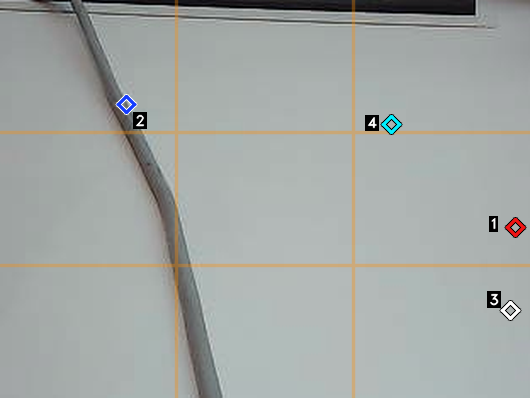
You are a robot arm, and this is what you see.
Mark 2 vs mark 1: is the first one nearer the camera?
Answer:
no
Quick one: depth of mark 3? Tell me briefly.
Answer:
Mark 3 sits about 27.8 cm away.
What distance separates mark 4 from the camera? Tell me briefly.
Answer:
Roughly 38.8 cm from the viewpoint.
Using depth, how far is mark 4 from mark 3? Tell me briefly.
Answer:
About 13.8 cm, straight-line.
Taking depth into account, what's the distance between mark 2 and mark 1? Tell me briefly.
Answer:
Looks like 20.8 cm.
